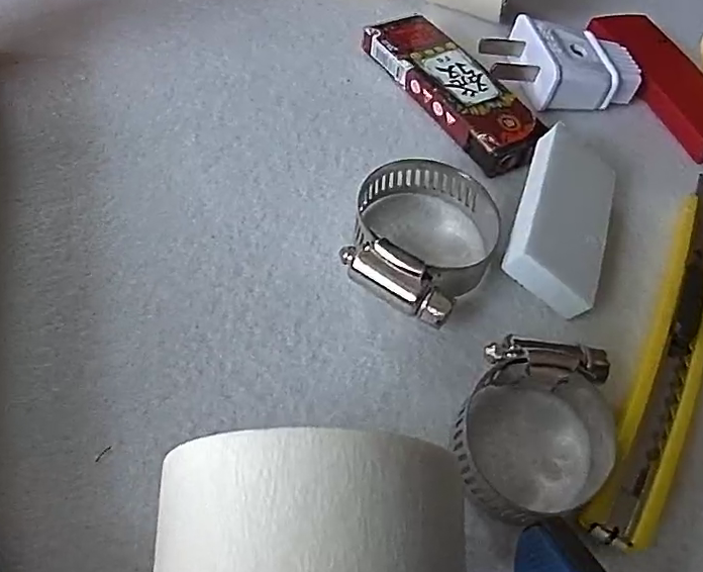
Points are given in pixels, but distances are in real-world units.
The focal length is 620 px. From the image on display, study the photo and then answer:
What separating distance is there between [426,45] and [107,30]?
0.113 m

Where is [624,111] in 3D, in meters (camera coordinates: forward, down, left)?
(0.197, -0.062, -0.097)

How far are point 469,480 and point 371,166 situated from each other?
8.8cm

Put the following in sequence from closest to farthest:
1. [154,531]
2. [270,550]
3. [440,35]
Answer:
[270,550]
[154,531]
[440,35]

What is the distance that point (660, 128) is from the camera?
7.68 inches

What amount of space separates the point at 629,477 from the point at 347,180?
0.335 feet

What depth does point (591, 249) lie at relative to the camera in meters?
0.148

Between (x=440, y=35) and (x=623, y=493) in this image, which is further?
(x=440, y=35)

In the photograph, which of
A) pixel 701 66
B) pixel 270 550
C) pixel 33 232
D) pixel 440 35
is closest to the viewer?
pixel 270 550

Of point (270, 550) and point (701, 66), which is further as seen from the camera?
point (701, 66)

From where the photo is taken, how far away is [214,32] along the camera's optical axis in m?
0.201

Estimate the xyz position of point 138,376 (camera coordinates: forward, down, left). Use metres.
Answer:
(0.129, 0.020, 0.046)

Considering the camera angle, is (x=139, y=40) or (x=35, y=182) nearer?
(x=35, y=182)

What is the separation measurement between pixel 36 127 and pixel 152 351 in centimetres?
9.1

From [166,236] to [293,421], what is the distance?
0.058 meters

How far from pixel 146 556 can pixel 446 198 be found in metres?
0.114

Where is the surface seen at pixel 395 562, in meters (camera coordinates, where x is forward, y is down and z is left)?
(0.070, 0.033, -0.006)

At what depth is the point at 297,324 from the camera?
14.0cm

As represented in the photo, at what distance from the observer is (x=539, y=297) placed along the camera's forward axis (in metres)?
0.150

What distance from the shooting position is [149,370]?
13.0cm

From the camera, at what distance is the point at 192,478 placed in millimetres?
78

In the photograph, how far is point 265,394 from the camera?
130mm

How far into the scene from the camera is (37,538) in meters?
0.107
